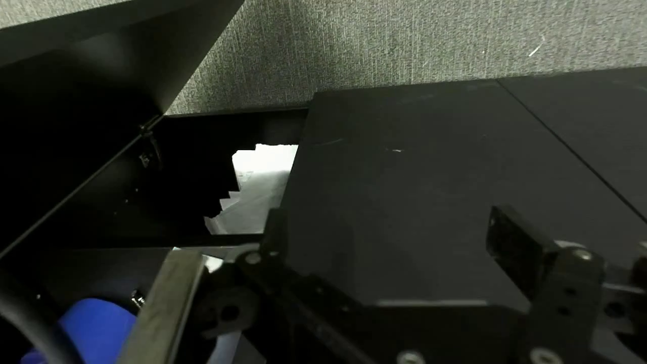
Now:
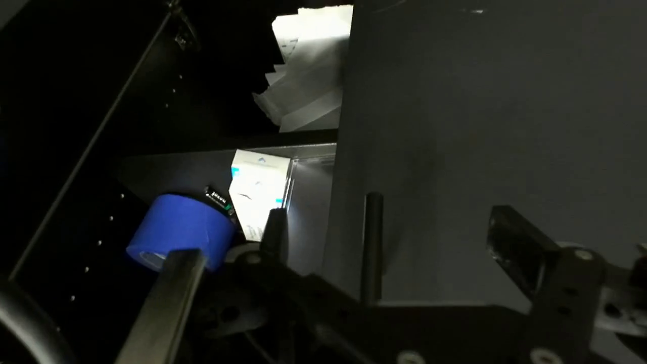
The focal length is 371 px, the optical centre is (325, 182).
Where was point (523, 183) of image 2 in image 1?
[431, 278]
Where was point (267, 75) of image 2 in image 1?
[221, 200]
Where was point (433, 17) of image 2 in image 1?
[363, 153]
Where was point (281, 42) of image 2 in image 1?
[238, 172]
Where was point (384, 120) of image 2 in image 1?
[314, 224]
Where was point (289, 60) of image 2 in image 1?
[244, 188]
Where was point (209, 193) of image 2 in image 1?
[136, 297]
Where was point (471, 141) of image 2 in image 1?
[388, 243]
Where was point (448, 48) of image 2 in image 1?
[373, 175]
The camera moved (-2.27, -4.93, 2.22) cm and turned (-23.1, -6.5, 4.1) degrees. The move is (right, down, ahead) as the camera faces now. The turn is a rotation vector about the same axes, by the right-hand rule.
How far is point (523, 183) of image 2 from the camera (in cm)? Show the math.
Same point in image 1: (431, 278)
Lens distortion: small
Without the rotation = (431, 278) rotated by (23.1, 6.5, -4.1) degrees = (478, 117)
Parallax in y = 117 − 183 = -66 px
Pixels from centre = 117 − 182 = -65 px
Depth = (focal length × move down − pixels from centre × move ahead) / parallax = (371 × (-4.93) − (-65) × 2.22) / (-66) = (-1829.03 − (-144.3)) / (-66) = -1684.73 / (-66) = 25.5 cm
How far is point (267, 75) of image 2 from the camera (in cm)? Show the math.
Same point in image 1: (221, 200)
Lens distortion: small
Without the rotation = (221, 200) rotated by (23.1, 6.5, -4.1) degrees = (257, 53)
Parallax in y = 53 − 75 = -22 px
Pixels from centre = 53 − 182 = -129 px
Depth = (focal length × move down − pixels from centre × move ahead) / parallax = (371 × (-4.93) − (-129) × 2.22) / (-22) = (-1829.03 − (-286.38)) / (-22) = -1542.65 / (-22) = 70.1 cm
